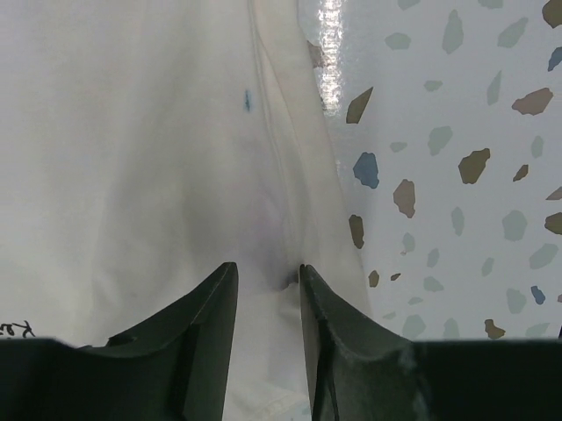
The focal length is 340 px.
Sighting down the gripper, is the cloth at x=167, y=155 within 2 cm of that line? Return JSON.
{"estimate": false}
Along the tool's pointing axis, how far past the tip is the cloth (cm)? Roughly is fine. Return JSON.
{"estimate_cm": 4}
